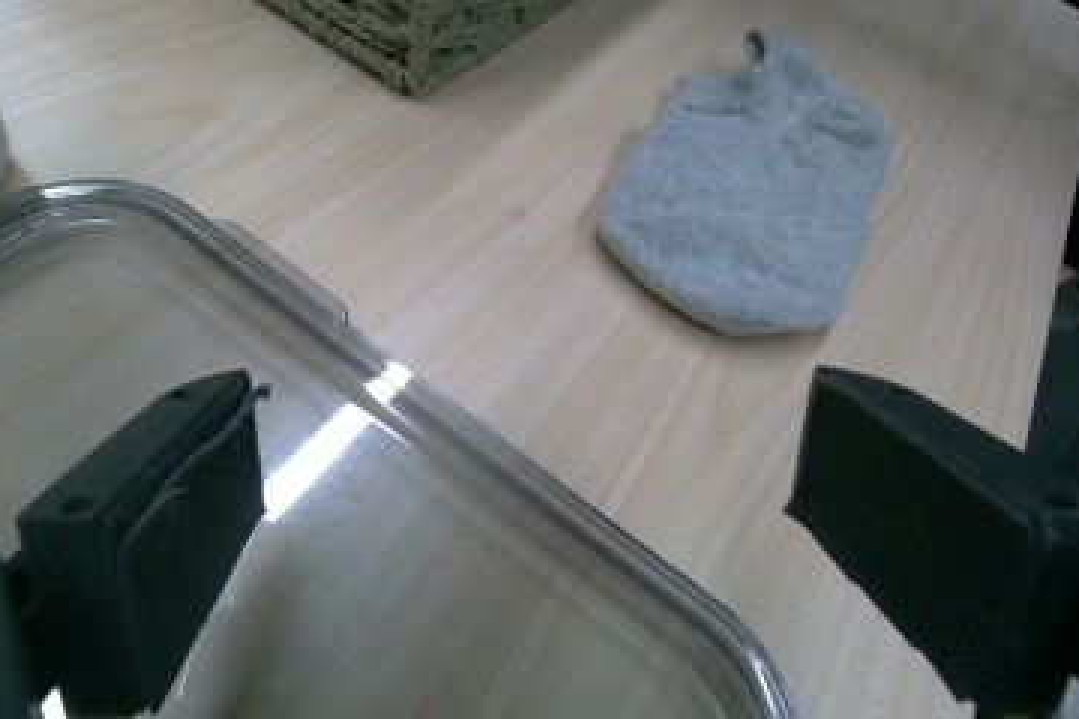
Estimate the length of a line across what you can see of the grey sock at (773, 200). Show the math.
Physical size ~ 7.8 cm
Edges: (653, 124), (858, 254)
Size in pixels = sqrt((858 - 653)**2 + (254 - 124)**2) = 243 px
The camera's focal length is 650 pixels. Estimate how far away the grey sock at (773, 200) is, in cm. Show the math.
Depth = focal length * physical size / size in pixels = 650 * 7.8 / 243 = 20.9 cm
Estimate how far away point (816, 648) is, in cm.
13.4
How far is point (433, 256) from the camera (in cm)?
17.2
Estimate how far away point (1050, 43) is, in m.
0.335
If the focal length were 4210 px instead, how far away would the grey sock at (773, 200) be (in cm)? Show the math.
Depth = focal length * physical size / size in pixels = 4210 * 7.8 / 243 = 135.1 cm
